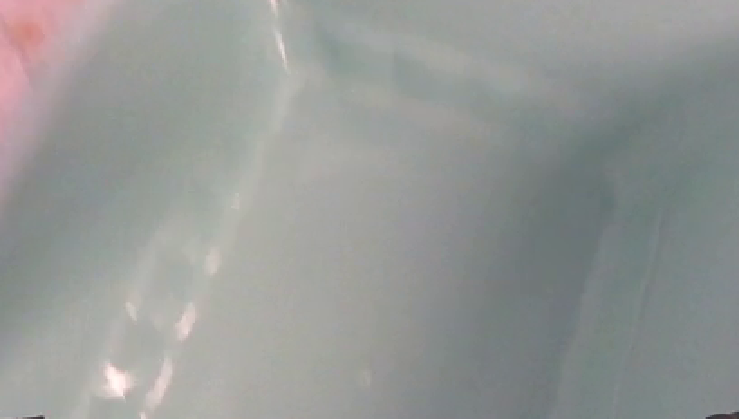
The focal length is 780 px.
Is it the spot at pixel column 224, row 188 or the spot at pixel column 691, row 329 that's closer to the camera?
(A) the spot at pixel column 224, row 188
(B) the spot at pixel column 691, row 329
B
What's the camera depth reading for the spot at pixel column 215, row 336?
(A) 71 cm
(B) 49 cm
(C) 34 cm
(D) 103 cm
C
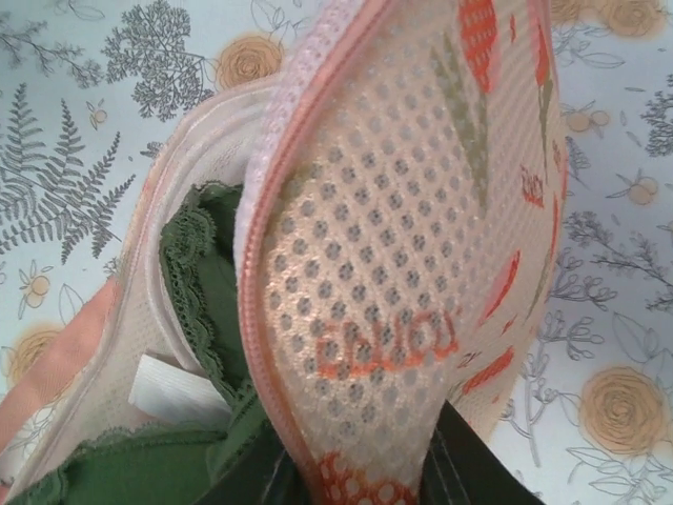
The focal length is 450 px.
Is it the spot at pixel column 497, row 427 or the spot at pixel column 320, row 71 that's closer to the camera?
(A) the spot at pixel column 320, row 71
(B) the spot at pixel column 497, row 427
A
What's the camera depth reading for the spot at pixel column 412, row 157?
(A) 21 cm
(B) 7 cm
(C) 4 cm
(D) 12 cm
B
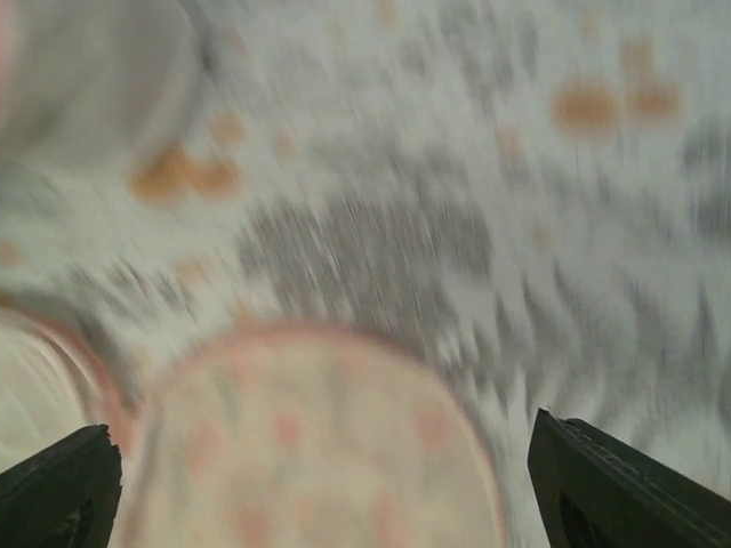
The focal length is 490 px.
Is it the spot at pixel column 383, row 281 or the spot at pixel column 189, row 113 that's closer to the camera?
(A) the spot at pixel column 189, row 113
(B) the spot at pixel column 383, row 281
B
What's the camera depth reading for the spot at pixel column 684, row 204?
(A) 29 cm
(B) 17 cm
A
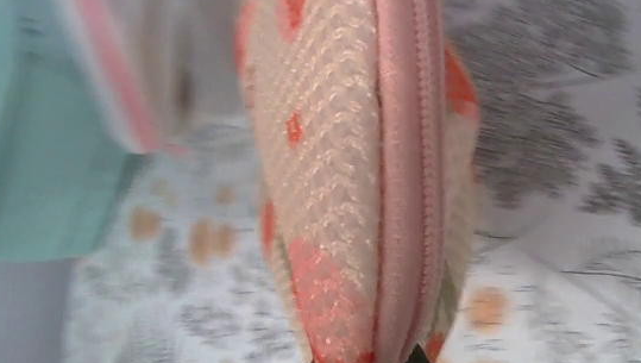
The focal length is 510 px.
Is it the spot at pixel column 198, row 174 or the spot at pixel column 500, row 169 that's closer to the camera?
(A) the spot at pixel column 500, row 169
(B) the spot at pixel column 198, row 174
A
What's the camera depth reading for the spot at pixel column 502, row 213?
(A) 24 cm
(B) 37 cm
A
